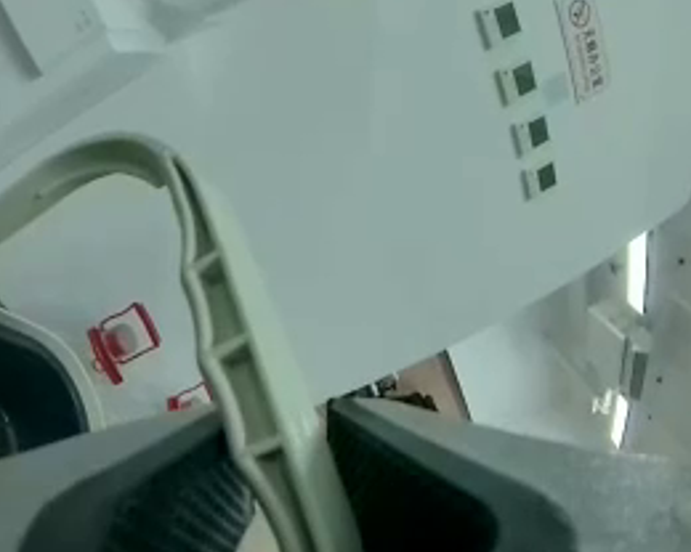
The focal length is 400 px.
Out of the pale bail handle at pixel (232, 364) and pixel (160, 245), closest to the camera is the pale bail handle at pixel (232, 364).
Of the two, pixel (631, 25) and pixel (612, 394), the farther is pixel (612, 394).
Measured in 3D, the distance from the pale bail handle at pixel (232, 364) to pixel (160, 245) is 0.784m.
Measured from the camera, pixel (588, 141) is 0.874m away.
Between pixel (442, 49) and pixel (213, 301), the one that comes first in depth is pixel (213, 301).
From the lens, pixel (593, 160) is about 0.907m away.
